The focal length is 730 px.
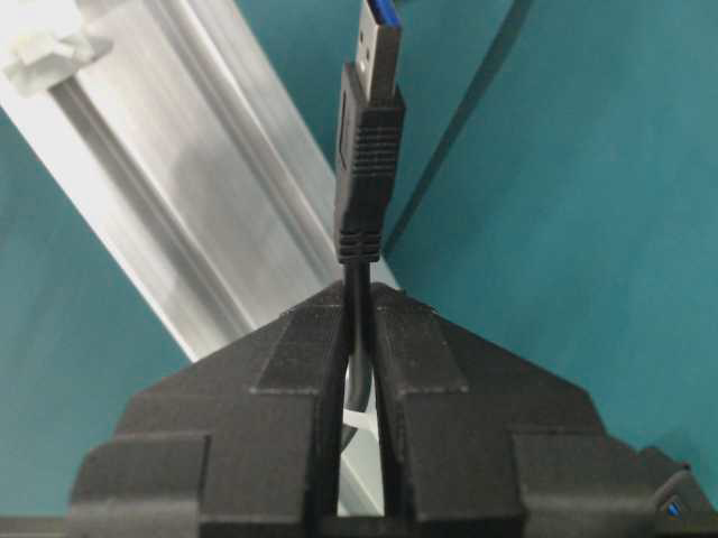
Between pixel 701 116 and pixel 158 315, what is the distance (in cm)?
20.0

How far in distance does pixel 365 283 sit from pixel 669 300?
0.170m

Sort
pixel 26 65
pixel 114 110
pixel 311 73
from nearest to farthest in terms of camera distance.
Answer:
pixel 26 65 → pixel 114 110 → pixel 311 73

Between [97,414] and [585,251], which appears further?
[585,251]

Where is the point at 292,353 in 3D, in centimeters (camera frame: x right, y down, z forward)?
(-0.9, 1.0, 10.2)

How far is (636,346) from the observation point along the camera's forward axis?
0.911ft

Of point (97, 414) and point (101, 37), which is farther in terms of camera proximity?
point (97, 414)

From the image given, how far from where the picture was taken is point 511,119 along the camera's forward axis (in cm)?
23.9

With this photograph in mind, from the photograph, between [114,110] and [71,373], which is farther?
[71,373]

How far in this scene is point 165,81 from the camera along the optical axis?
189mm

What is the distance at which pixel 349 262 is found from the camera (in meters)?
0.152

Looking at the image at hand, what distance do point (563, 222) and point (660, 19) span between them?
7.5 centimetres

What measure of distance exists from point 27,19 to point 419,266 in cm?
13.5

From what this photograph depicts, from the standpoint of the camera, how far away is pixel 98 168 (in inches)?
7.44

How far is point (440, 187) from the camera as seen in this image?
0.778 feet

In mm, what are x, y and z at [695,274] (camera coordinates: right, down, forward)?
(129, -2, 277)

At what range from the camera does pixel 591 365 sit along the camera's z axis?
0.274 meters

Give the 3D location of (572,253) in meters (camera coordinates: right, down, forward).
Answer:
(0.077, -0.009, 0.259)

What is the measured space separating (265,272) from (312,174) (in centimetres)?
3.1

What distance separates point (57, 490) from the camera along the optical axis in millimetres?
225

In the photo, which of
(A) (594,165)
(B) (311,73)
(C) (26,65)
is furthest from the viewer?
(A) (594,165)

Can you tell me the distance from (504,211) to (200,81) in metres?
0.110

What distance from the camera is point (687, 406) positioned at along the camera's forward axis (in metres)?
0.293
